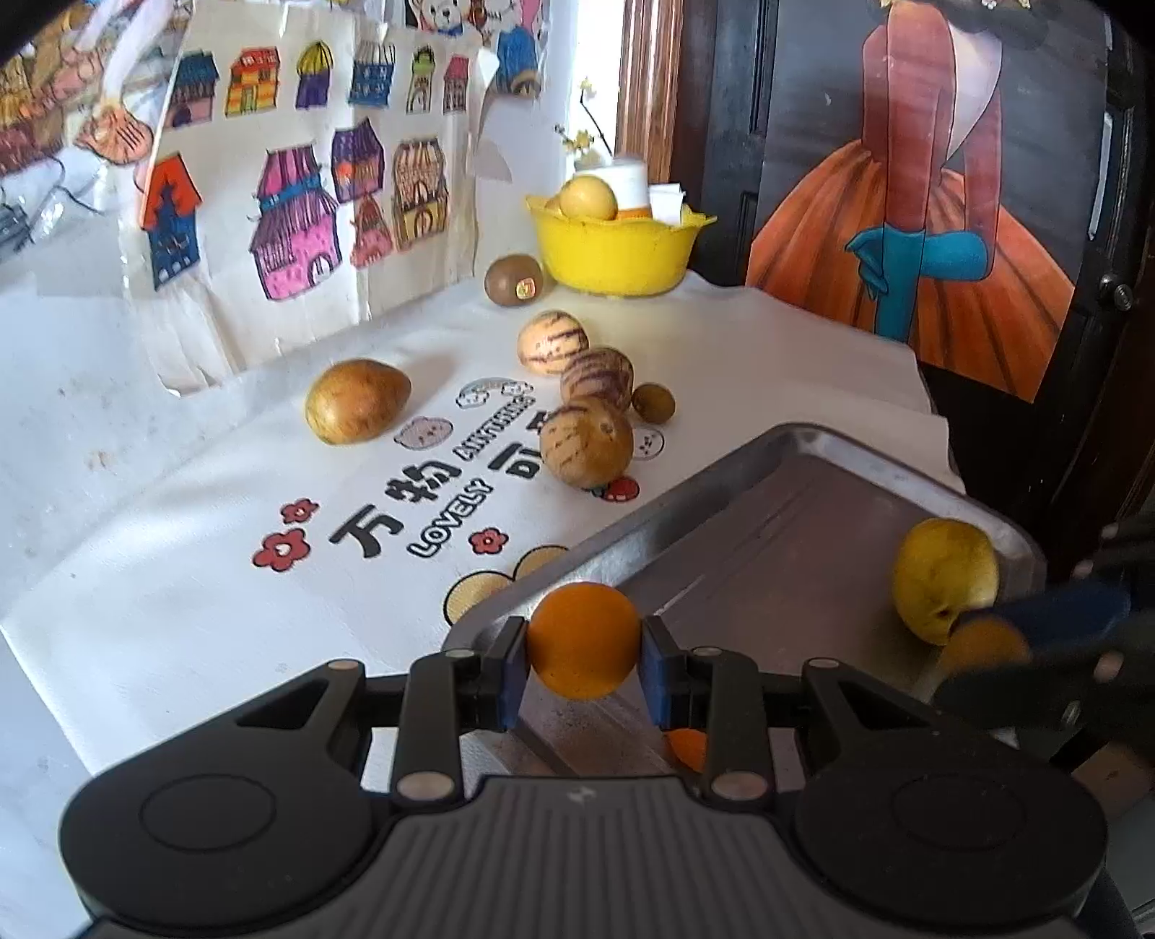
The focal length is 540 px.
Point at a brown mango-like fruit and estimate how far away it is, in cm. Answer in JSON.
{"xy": [356, 401], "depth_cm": 28.7}
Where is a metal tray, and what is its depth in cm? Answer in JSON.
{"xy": [809, 463], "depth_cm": 33.0}
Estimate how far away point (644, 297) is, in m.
0.58
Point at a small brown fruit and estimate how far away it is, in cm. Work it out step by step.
Location: (654, 403)
Edges: (631, 404), (676, 404)
Span in the image = 676 - 631 = 45 px
Actual span ≈ 3.0 cm
Distance from the camera = focal length × actual span / span in the image = 540 × 3.0 / 45 = 36.0 cm
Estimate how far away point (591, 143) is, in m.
0.54
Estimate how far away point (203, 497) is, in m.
0.26
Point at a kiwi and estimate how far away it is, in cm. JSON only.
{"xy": [515, 280], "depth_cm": 50.8}
